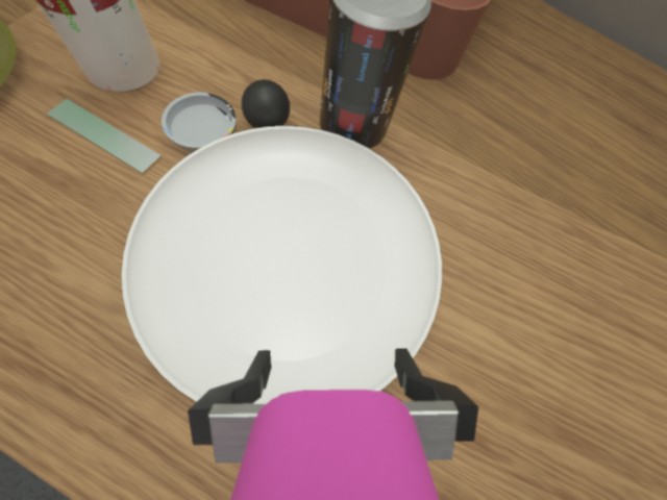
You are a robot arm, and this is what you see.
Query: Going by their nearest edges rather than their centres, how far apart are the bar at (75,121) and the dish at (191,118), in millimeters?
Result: 15
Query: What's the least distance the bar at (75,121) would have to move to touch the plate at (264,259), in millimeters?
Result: 37
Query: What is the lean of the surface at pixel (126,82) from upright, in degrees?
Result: 0
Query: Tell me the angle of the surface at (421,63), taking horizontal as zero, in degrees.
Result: 90
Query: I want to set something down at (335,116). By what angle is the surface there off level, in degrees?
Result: 90
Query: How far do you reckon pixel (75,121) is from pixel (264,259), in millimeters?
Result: 210
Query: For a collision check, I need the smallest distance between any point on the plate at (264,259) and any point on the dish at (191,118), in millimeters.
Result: 11
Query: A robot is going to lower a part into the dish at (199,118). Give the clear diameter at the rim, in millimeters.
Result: 56
